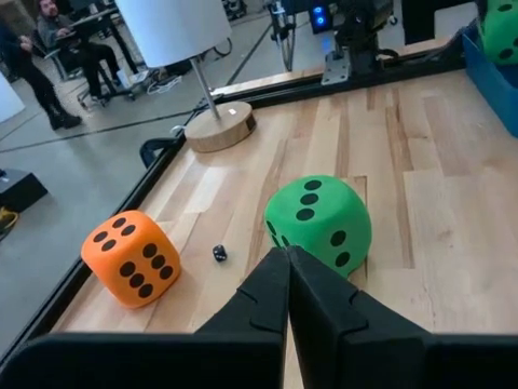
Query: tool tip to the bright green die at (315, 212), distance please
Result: Approx. 20.6 cm
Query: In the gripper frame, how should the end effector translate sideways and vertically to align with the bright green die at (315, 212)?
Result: 4.2 cm right; 6.3 cm down
